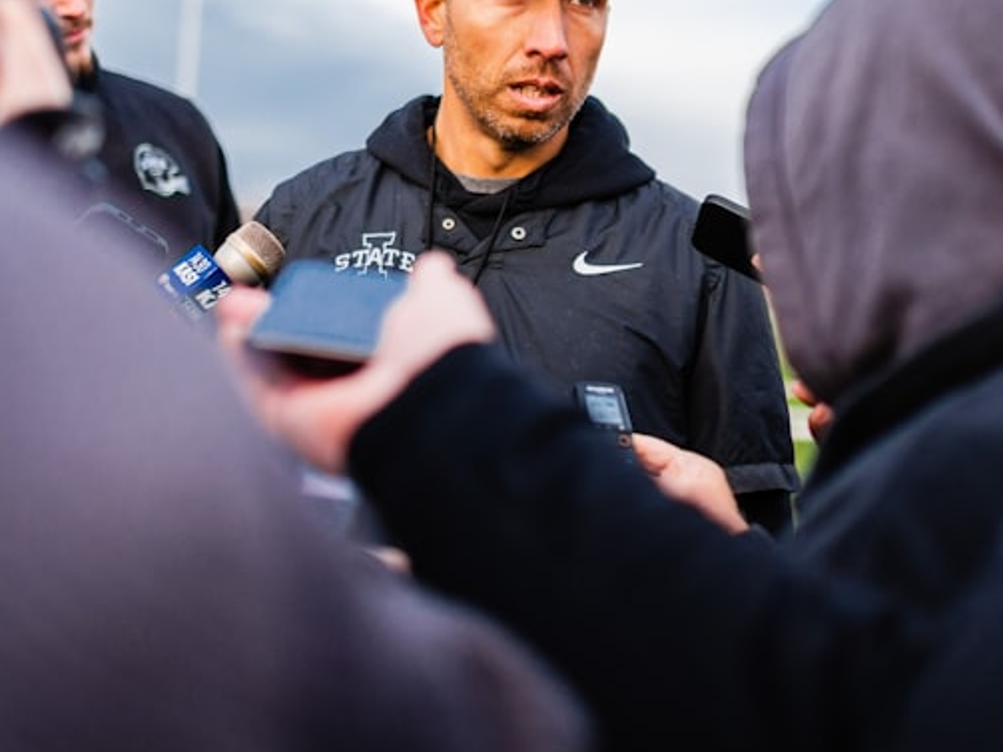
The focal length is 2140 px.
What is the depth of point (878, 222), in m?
1.29
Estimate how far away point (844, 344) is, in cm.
130.6
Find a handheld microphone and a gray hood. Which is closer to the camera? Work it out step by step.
Handheld microphone: at (222, 270), depth ≈ 202.4 cm
Gray hood: at (968, 126), depth ≈ 127.8 cm
Comparison: 127.8 < 202.4
Answer: gray hood
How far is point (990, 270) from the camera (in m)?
1.26
